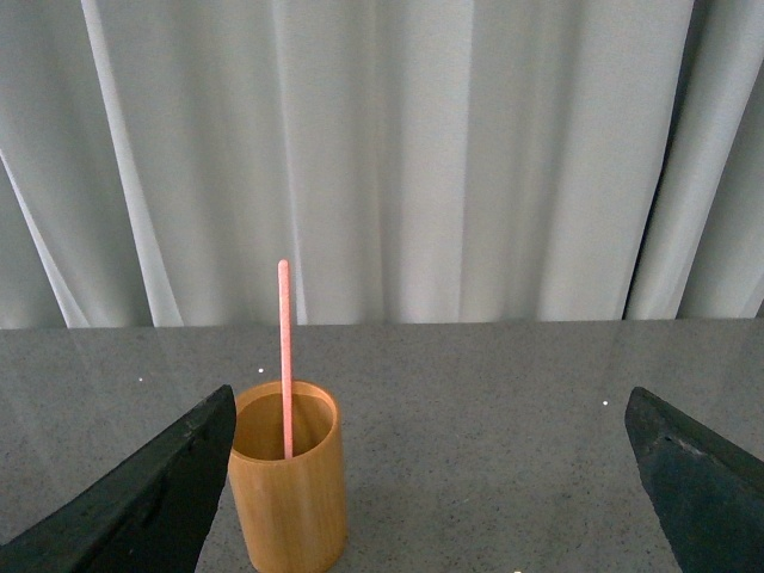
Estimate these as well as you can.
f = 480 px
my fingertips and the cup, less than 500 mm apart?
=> yep
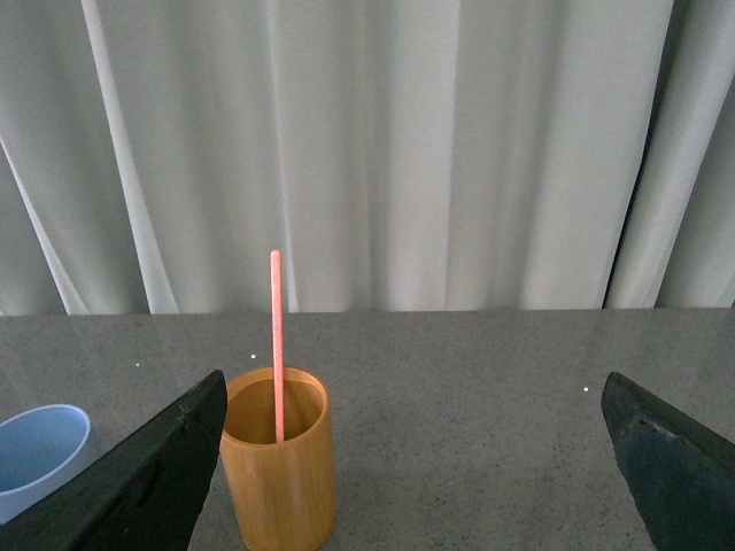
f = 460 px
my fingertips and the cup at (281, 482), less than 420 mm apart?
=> yep
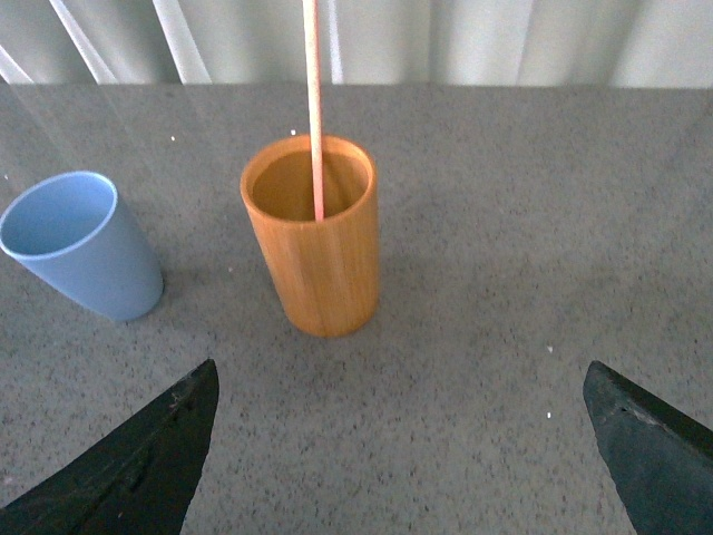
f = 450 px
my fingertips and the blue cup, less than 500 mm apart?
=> yep
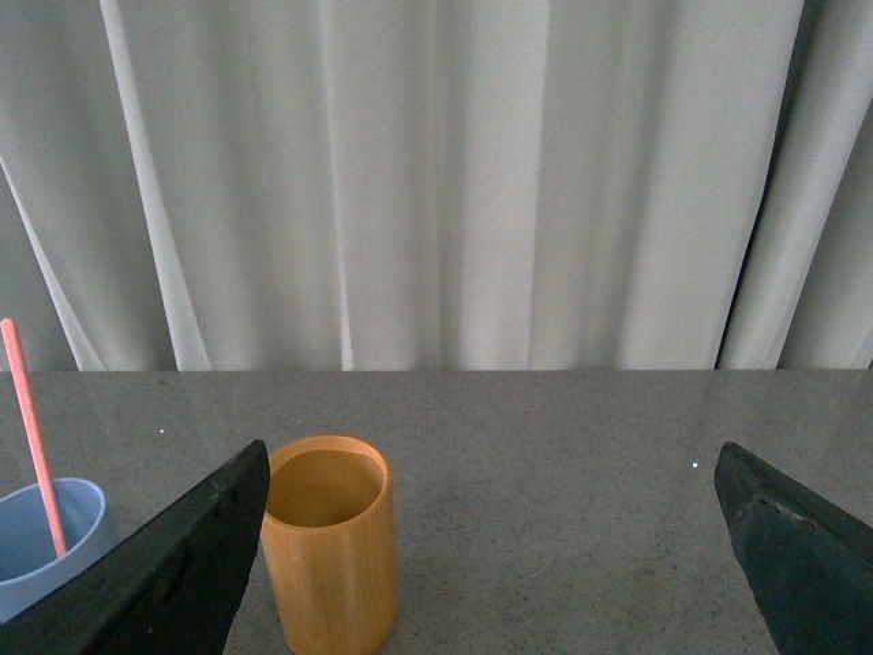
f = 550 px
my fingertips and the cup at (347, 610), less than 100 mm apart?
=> nope
